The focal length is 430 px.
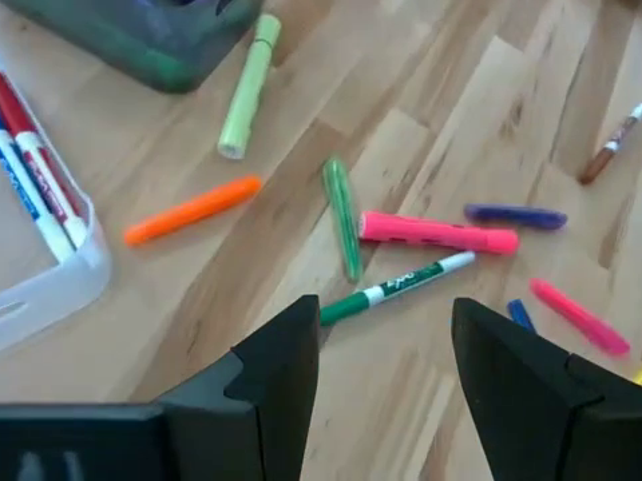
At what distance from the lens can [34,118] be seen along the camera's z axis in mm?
279

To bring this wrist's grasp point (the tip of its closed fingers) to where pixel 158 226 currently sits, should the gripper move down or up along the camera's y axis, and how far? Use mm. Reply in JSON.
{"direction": "up", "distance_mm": 29}

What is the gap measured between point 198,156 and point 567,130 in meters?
0.32

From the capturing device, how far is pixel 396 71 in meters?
0.36

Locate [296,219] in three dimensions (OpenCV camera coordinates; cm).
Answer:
(-1.6, -1.4, 29.4)

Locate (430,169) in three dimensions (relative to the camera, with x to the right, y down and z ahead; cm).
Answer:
(8.5, -5.5, 33.1)

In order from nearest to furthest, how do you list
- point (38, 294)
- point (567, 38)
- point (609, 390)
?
point (609, 390) → point (38, 294) → point (567, 38)

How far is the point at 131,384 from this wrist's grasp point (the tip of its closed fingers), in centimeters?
18.9

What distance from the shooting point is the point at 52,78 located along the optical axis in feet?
0.96

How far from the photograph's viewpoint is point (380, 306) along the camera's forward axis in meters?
0.28

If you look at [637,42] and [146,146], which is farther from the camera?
[637,42]

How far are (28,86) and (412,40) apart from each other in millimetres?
289

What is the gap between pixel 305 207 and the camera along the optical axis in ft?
0.98

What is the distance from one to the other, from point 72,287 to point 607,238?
0.39 meters

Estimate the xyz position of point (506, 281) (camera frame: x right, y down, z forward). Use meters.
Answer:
(0.137, 0.030, 0.311)

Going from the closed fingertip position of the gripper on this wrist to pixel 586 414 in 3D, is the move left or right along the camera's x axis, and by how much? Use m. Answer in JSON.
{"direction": "right", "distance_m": 0.017}

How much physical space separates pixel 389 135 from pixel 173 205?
167 millimetres

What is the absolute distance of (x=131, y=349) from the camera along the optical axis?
0.813 ft

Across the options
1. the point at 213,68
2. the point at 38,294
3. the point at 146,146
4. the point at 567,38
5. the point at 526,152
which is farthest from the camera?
the point at 567,38

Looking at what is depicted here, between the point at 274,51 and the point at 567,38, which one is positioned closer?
the point at 274,51

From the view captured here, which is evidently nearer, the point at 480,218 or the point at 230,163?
the point at 230,163

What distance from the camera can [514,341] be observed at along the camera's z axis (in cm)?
7.7

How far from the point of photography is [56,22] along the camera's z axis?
0.30 m

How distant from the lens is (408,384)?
271 millimetres

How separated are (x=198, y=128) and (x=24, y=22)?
0.13 meters

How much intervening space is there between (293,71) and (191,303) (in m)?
0.19

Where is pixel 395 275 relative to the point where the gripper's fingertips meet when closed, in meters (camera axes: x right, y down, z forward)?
(0.032, 0.004, 0.186)
